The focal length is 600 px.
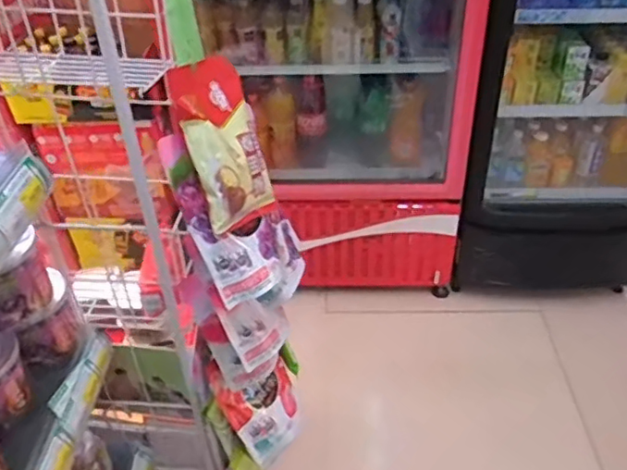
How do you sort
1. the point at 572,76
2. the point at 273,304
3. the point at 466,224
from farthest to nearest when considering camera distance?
the point at 466,224 > the point at 572,76 > the point at 273,304

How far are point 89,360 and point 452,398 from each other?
5.380 ft

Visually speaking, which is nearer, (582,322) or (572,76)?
(572,76)

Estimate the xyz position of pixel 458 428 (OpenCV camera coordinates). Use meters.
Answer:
(0.508, 0.679, 2.093)

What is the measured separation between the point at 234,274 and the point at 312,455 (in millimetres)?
1587

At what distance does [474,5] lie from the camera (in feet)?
5.074

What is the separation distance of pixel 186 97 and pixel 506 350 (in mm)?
1766

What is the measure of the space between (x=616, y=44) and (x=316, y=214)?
39.35 inches

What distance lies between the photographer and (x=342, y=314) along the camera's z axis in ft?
6.767

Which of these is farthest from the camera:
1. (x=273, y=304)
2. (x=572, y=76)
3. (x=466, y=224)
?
(x=466, y=224)

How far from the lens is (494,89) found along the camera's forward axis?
1.719 metres

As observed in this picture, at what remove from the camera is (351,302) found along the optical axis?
6.764 ft

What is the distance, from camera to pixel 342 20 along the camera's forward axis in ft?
5.587

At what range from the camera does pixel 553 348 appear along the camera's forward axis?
2.063 m

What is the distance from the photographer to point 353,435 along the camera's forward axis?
2.080 meters

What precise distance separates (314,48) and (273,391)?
48.65 inches

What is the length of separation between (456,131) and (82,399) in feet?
4.607

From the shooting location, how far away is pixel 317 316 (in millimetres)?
2056

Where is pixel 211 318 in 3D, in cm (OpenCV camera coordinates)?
(-11.5, 9.4, 67.0)

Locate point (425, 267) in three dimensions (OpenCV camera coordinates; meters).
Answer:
(0.380, 0.111, 2.019)

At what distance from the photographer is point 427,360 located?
2.067 metres

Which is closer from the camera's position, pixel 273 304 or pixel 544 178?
pixel 273 304

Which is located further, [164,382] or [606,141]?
[606,141]
